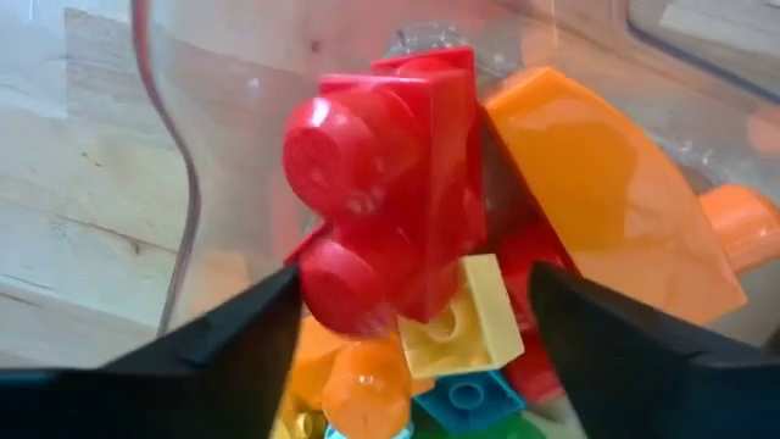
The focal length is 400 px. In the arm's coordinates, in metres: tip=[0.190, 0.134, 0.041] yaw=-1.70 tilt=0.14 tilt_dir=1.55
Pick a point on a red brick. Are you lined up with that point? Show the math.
Red brick: pixel (390, 196)
Spot straight below the gripper: (427, 285)
Gap right in the image ≈ -0.009 m
Gap up in the image ≈ 0.028 m
Image right, in the arm's axes = (cos(yaw), sin(yaw)) = (cos(-1.70), sin(-1.70)) = (-0.129, -0.992)
Image up, in the arm's axes = (-sin(yaw), cos(yaw)) = (0.992, -0.129)
Move = gap right * image right + gap up * image up = -0.009 * (-0.129, -0.992) + 0.028 * (0.992, -0.129) = (0.029, 0.005) m
Goal = tip + move = (0.190, 0.134) + (0.029, 0.005) = (0.219, 0.139) m
Distance to move = sqrt(0.029^2 + 0.005^2) = 0.029 m
Lined up (within 0.02 m)? 0.029 >= 0.02, so no
